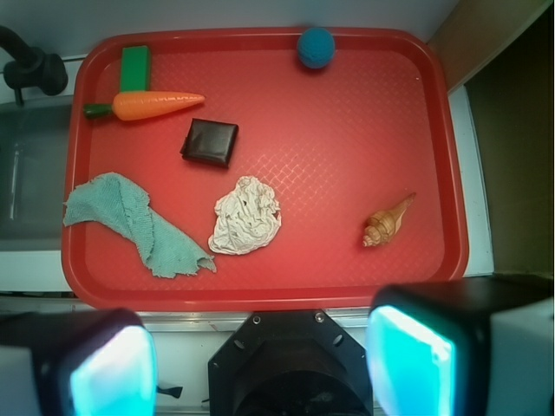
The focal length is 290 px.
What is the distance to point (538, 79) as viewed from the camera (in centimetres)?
22.5

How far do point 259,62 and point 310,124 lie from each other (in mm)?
92

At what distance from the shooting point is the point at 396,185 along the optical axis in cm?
30.0

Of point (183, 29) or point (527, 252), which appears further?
point (183, 29)

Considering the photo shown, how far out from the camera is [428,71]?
0.310m

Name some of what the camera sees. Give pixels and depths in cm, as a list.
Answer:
- white paper wad (246, 215): 26.9 cm
- red tray (347, 286): 28.5 cm

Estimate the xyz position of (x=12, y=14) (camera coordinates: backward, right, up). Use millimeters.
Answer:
(-256, -265, 209)

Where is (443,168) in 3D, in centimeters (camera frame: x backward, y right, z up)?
(-29.5, 19.1, 4.6)

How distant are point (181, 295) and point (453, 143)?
1.048 ft

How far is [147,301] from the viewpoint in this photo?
0.881ft

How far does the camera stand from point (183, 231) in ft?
0.949

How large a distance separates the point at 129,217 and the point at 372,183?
0.249 metres

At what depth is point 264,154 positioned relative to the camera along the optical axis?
0.990ft

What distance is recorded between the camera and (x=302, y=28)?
0.312 metres

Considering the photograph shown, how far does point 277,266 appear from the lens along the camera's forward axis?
11.27 inches

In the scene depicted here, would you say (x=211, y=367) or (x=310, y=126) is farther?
(x=310, y=126)

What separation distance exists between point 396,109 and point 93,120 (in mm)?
335
